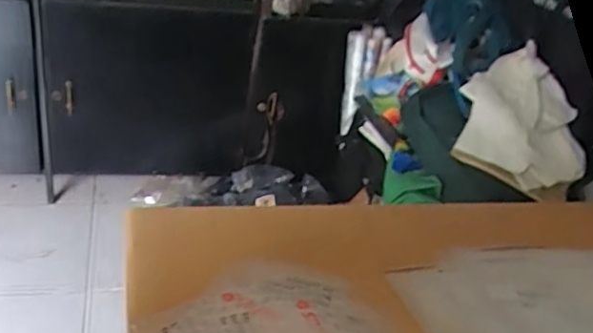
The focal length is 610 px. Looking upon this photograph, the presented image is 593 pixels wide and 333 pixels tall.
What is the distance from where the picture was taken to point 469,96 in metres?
1.252

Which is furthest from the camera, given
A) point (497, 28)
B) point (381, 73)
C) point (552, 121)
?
point (381, 73)

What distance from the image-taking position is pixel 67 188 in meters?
1.891

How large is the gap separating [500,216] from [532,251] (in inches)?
2.32

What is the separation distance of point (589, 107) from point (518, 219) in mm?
701

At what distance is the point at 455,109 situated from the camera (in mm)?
1262

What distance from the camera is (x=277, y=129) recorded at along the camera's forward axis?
1782 millimetres

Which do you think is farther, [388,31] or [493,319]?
[388,31]

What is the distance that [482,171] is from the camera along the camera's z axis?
3.959 feet

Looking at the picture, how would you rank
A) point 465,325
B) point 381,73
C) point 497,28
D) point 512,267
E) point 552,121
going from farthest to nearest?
1. point 381,73
2. point 497,28
3. point 552,121
4. point 512,267
5. point 465,325

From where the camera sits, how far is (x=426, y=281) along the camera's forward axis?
0.555m

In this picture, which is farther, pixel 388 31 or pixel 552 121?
pixel 388 31

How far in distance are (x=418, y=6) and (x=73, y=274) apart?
1160 mm

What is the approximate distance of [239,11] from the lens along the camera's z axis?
169.6cm

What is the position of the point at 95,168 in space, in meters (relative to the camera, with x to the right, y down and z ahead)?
(-0.631, 0.006, 1.879)

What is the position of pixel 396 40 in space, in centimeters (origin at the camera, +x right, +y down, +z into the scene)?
(26.3, -33.3, 163.2)

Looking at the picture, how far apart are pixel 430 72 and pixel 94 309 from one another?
1020 millimetres

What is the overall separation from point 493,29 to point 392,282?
3.203 ft

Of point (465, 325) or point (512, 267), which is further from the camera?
point (512, 267)

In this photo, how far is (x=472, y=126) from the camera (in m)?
1.230

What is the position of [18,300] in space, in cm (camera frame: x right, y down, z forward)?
(-68.6, 32.9, 145.6)

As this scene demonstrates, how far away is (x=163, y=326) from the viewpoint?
0.461 metres

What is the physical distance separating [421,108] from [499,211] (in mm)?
646
